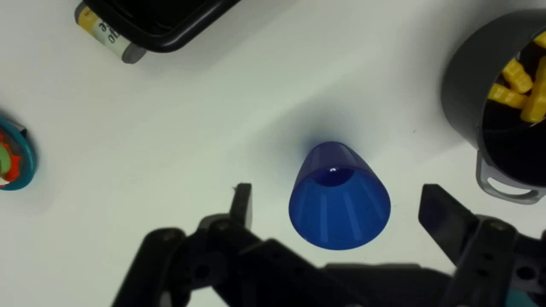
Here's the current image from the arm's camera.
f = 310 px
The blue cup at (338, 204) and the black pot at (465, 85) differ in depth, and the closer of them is the black pot.
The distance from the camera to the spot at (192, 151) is 0.332m.
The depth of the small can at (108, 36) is 0.255m.
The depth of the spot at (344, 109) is 0.299m.
